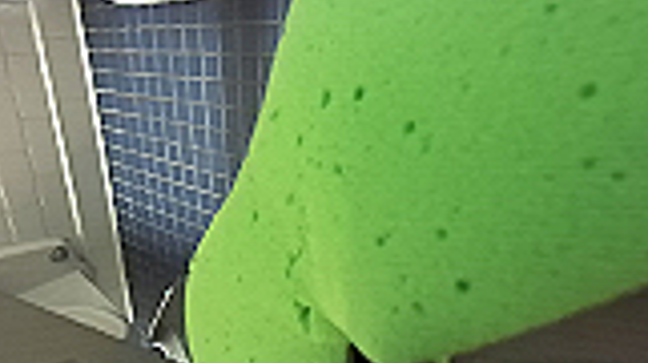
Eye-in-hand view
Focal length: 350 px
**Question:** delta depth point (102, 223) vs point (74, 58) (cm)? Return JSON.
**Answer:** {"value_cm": 14.4}

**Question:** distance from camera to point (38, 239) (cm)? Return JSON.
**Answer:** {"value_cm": 92.3}

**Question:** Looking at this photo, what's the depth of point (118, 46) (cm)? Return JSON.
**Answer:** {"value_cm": 83.7}

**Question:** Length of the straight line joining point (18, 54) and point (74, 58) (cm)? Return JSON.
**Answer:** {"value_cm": 11.5}

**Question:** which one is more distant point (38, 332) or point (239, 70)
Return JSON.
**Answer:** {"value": "point (239, 70)"}

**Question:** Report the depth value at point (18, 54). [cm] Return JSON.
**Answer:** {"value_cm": 81.5}

